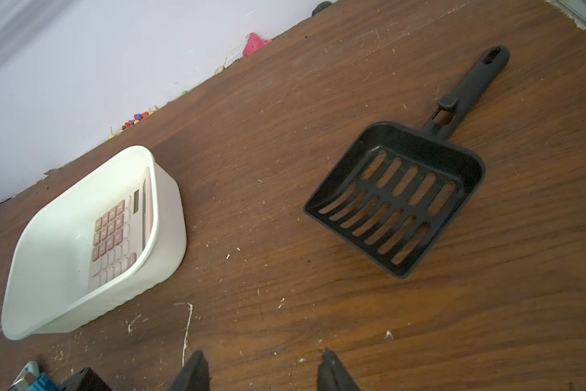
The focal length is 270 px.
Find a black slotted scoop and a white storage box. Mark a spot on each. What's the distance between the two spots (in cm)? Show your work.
Black slotted scoop: at (403, 180), depth ≈ 24.6 cm
White storage box: at (51, 254), depth ≈ 38.5 cm
Offset in the image plane ≈ 43.7 cm
Depth offset = 38.5 − 24.6 = 13.9 cm
Total distance = √(offset in the image plane² + depth offset²) = √(43.7² + 13.9²) = 45.9 cm
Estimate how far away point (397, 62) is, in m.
0.301
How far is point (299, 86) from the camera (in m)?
0.351
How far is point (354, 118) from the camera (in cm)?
29.7
